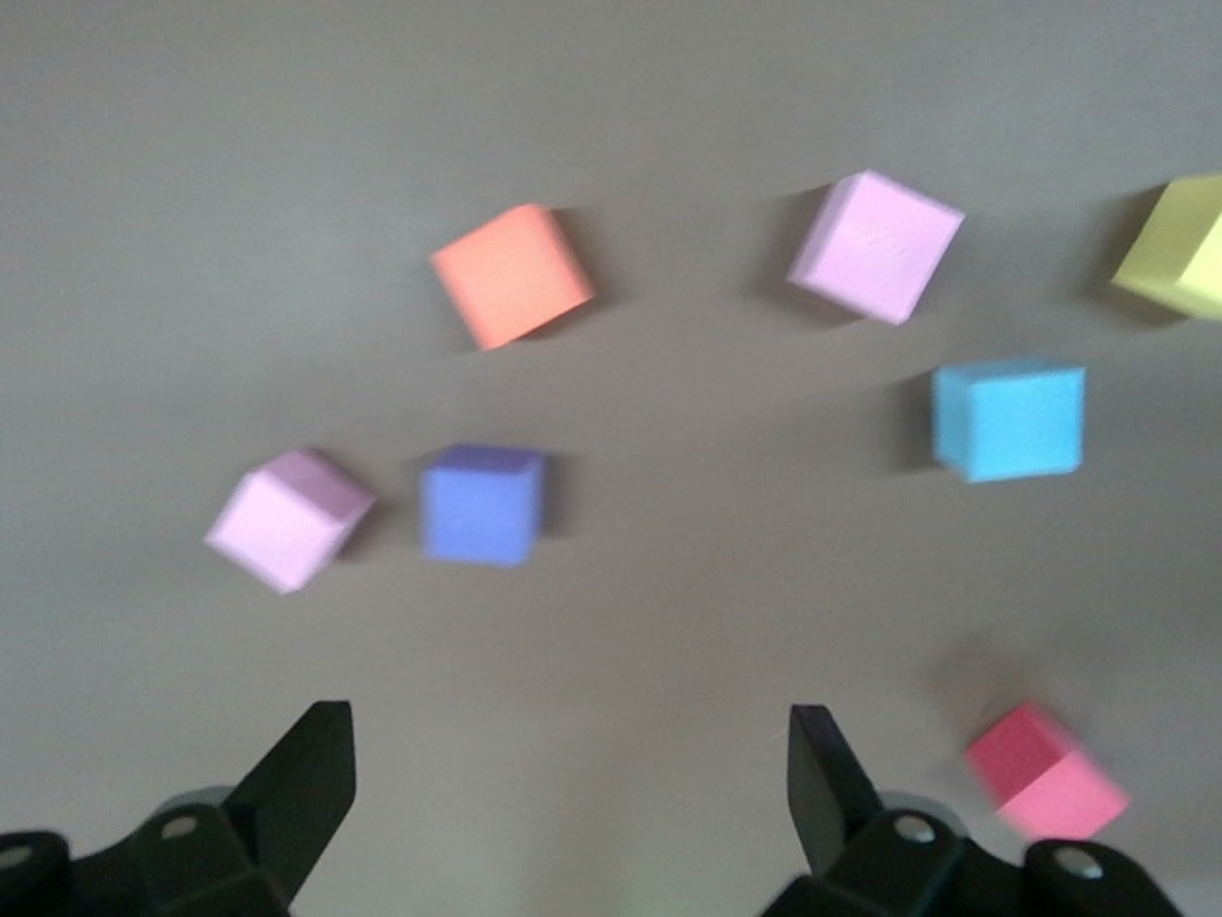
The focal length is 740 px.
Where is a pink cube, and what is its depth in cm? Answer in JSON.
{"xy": [287, 520], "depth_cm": 46.7}
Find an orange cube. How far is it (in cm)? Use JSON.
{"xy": [508, 276], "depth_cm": 41.7}
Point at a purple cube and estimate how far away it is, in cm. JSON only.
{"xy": [478, 507], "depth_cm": 45.7}
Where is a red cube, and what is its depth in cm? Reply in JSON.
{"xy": [1047, 770], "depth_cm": 49.0}
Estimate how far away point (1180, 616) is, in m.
0.520
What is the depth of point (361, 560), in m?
0.537
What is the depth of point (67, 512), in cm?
53.7
